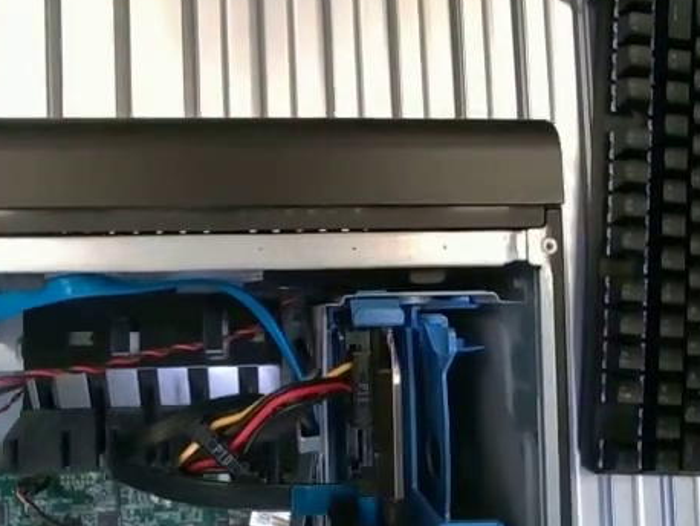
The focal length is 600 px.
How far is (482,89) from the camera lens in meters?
0.387

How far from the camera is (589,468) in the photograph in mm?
356

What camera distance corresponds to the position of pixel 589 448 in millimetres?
355

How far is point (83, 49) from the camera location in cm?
35.6

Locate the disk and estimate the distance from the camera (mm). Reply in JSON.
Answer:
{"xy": [385, 418], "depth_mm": 201}

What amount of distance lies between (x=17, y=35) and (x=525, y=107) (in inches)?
12.30

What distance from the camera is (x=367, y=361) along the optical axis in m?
0.199

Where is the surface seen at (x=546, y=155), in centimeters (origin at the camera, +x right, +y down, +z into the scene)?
(6.2, -3.4, 19.5)

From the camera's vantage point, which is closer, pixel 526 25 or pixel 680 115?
pixel 680 115

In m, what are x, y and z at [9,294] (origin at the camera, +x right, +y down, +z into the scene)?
(-0.106, 0.010, 0.183)

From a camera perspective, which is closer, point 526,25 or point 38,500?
point 38,500

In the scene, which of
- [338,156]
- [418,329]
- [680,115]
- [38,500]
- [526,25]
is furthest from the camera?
[526,25]

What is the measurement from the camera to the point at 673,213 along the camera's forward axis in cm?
35.6

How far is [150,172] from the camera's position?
7.00 inches

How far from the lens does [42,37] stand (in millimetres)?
353

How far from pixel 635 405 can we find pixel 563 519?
7.17 inches

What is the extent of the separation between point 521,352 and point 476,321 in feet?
0.095

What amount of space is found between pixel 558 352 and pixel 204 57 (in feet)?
0.915
